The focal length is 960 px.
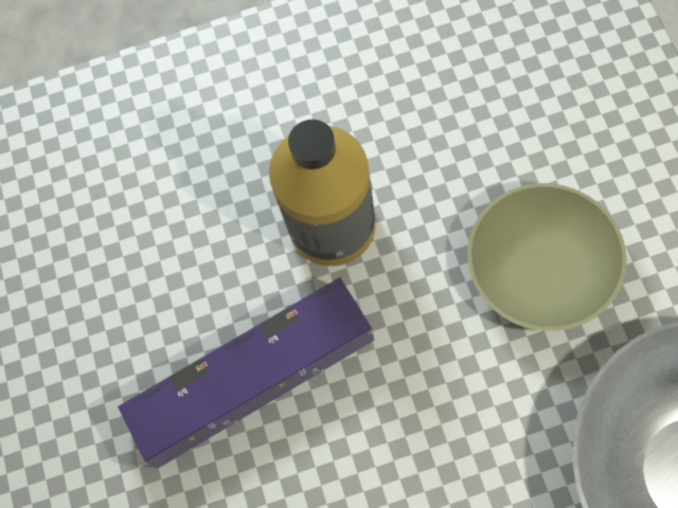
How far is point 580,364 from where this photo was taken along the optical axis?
0.704 m

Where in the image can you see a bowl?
(547, 256)

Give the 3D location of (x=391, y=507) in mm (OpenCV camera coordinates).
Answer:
(37, 180, 682)

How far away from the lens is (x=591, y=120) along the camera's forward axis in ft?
2.524

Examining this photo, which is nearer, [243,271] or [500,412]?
[500,412]

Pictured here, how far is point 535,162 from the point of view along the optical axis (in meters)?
0.761

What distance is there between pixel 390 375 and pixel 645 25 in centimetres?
36.2

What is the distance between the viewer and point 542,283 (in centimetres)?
72.3

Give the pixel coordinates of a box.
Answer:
[246,374]

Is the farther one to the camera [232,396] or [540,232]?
[540,232]

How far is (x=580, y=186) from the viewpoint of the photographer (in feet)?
2.464

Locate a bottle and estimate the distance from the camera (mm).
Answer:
(324,193), 637 mm

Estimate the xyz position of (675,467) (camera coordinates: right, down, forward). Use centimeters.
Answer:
(23.5, 14.9, 67.1)

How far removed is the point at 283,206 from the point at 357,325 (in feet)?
0.338

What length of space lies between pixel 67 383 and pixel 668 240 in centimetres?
47.2

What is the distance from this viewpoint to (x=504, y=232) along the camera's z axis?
2.409ft

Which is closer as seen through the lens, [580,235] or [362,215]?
[362,215]

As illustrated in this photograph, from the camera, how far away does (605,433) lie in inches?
26.30

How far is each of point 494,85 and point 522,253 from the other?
149 millimetres

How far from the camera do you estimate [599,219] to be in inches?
28.19
